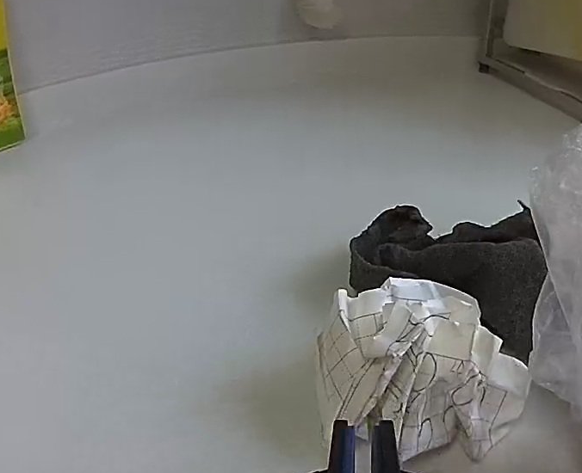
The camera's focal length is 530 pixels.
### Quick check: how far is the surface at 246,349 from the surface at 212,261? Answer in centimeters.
6.8 centimeters.

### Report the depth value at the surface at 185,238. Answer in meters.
0.287 meters.

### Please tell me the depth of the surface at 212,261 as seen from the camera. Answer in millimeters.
269 millimeters.

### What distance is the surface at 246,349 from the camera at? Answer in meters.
0.215 meters.

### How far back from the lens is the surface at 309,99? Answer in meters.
0.473 meters.

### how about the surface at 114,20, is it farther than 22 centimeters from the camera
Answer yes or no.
Yes.

